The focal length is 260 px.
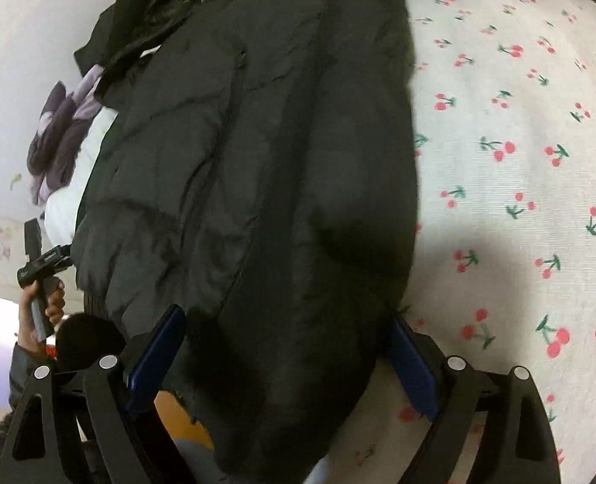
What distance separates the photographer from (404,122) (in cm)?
10.4

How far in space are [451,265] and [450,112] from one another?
0.236 feet

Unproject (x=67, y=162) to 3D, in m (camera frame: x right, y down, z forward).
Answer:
(-0.601, -0.208, 0.458)

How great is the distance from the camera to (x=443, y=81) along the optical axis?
0.331ft

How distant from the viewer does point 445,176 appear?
9.8cm

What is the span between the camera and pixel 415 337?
8.0 centimetres

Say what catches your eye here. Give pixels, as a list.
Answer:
- cherry-print sheet (516, 151)

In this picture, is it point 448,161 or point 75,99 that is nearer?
point 448,161

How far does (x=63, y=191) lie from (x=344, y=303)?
2.448 ft

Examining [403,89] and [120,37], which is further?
[120,37]

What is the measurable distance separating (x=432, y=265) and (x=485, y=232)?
2.7 cm

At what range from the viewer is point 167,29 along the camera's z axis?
0.401 meters

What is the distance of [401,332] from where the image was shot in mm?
86

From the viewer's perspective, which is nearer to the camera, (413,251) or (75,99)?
(413,251)

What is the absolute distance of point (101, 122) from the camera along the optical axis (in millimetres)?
504

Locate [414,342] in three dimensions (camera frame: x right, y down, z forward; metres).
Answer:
(0.040, 0.034, 0.078)

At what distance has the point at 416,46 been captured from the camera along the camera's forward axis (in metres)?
0.112

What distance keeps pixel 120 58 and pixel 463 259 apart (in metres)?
0.731
